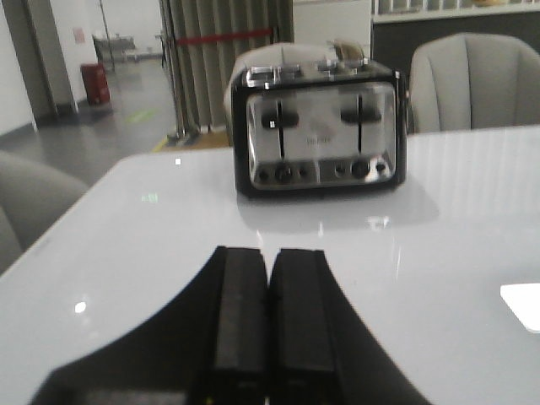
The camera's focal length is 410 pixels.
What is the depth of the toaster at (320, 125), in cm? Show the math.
Actual size ~ 25.9 cm
Opposite edges: (230, 132), (404, 120)
Size in the image = sqrt((404 - 230)**2 + (132 - 120)**2) = 174 px
Distance from the camera = focal length * actual size / size in the image = 410 * 25.9 / 174 = 61.0 cm
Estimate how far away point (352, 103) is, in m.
0.593
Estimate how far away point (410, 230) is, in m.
0.536
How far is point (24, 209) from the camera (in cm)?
69.7
